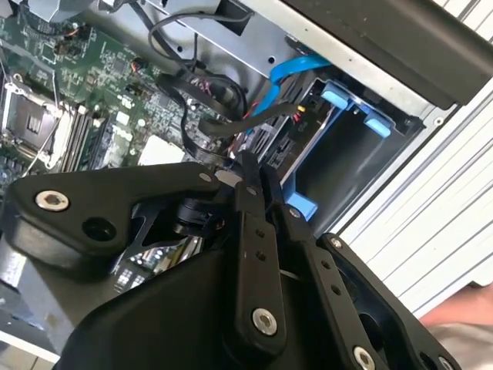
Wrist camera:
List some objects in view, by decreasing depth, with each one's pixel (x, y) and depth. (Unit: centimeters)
- green motherboard: [93, 69], 33.5 cm
- black power cable: [176, 83], 32.9 cm

